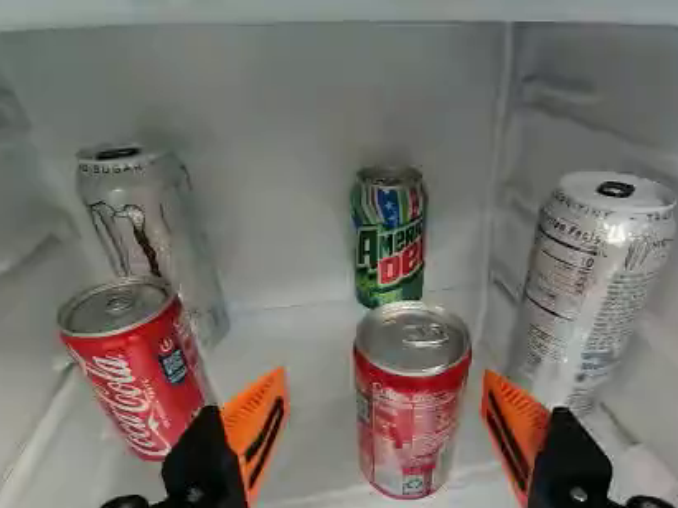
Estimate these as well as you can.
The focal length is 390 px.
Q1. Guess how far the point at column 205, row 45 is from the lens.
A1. Approximately 31.9 cm.

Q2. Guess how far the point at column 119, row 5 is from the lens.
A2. Approximately 8.8 cm.

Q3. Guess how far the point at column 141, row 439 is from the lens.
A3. Approximately 23.2 cm.

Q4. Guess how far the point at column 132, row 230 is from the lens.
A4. Approximately 27.6 cm.

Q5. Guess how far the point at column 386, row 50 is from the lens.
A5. Approximately 32.9 cm.

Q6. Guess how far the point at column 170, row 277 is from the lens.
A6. Approximately 29.6 cm.

